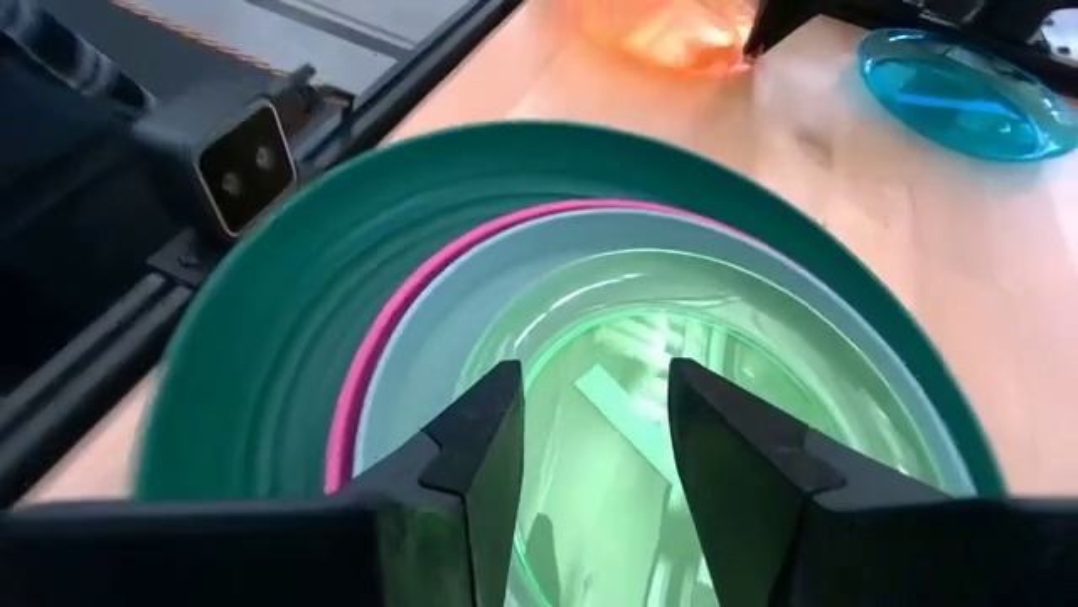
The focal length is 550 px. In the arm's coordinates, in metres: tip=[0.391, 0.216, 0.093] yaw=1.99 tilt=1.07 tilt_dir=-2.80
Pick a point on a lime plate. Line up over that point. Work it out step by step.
Lime plate: at (588, 344)
Spot straight below the gripper: (552, 504)
Offset right in the image ≈ 0.010 m
Offset up in the image ≈ 0.046 m
Image right, in the arm's axes = (cos(yaw), sin(yaw)) = (cos(1.99), sin(1.99)) = (-0.407, 0.913)
Image up, in the arm's axes = (-sin(yaw), cos(yaw)) = (-0.913, -0.407)
Move = offset right × image right + offset up × image up = 0.010 × (-0.407, 0.913) + 0.046 × (-0.913, -0.407) = (-0.046, -0.010) m
Goal = tip + move = (0.391, 0.216) + (-0.046, -0.010) = (0.345, 0.206) m
Length of the move = √((-0.046)² + (-0.010)²) = 0.047 m
Lined up before moving (within 0.02 m)? 0.047 ≥ 0.02, so no
